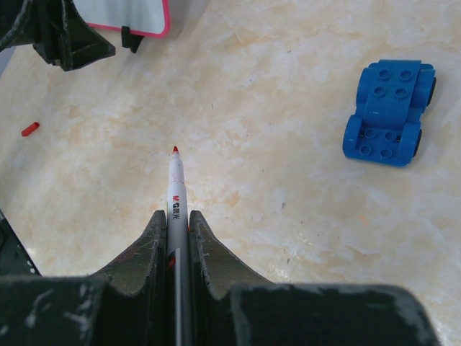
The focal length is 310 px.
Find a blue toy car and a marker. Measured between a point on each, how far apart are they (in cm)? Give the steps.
Blue toy car: at (381, 140), depth ~ 27.7 cm
Marker: at (177, 237), depth ~ 10.6 cm
Gap across the image ~ 18.3 cm
Depth gap = 27.7 - 10.6 = 17.1 cm
Total distance = sqrt(gap across the image**2 + depth gap**2) = sqrt(18.3**2 + 17.1**2) = 25.0 cm
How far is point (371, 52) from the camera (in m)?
0.316
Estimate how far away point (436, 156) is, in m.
0.268
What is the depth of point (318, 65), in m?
0.342
